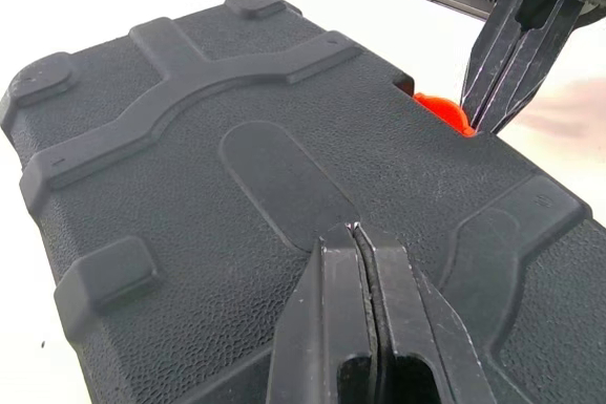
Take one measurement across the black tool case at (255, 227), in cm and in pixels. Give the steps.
Real span ≈ 17.0 cm
Endpoints: (43, 236), (590, 214)
Apparent span = √((590 − 43)² + (236 − 214)²) = 547 px
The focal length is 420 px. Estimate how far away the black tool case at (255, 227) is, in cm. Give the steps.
Distance from the camera = focal length × real span ÷ apparent span = 420 × 17.0 ÷ 547 = 13.1 cm
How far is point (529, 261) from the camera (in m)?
0.12
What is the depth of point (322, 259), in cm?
7.8
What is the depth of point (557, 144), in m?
0.22
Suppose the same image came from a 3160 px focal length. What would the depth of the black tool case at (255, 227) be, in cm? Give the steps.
Distance from the camera = focal length × real span ÷ apparent span = 3160 × 17.0 ÷ 547 = 98.2 cm
